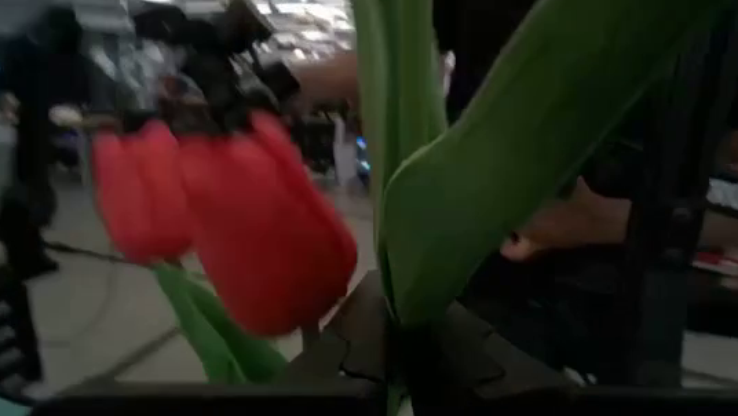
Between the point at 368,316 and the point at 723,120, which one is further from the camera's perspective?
the point at 723,120

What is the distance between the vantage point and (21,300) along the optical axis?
2.479 feet

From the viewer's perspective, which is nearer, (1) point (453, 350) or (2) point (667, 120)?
(1) point (453, 350)

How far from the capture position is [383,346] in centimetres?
6.8

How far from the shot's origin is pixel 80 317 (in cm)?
232.1

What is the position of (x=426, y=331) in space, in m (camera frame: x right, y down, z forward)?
(0.010, 0.022, 0.079)

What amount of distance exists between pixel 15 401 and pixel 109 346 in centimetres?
187.5

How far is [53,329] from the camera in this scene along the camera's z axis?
7.183 ft

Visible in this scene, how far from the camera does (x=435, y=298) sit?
3.20 inches

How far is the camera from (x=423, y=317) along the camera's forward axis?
0.081 meters

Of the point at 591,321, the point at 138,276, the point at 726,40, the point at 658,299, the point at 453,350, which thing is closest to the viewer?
the point at 453,350

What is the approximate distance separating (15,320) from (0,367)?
78 mm

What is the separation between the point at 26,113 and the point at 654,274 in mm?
926

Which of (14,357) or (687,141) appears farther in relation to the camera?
(14,357)

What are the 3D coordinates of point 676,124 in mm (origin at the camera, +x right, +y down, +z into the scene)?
(139, -38, 203)

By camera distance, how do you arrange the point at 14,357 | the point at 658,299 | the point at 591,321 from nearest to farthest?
the point at 658,299 → the point at 591,321 → the point at 14,357

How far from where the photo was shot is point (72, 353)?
6.563ft

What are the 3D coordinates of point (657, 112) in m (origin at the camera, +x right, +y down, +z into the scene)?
(0.132, -0.044, 0.207)

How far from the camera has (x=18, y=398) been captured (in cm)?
47.5

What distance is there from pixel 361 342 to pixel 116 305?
2847 mm

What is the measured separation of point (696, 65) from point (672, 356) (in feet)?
0.442

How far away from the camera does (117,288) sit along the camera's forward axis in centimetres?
266.2
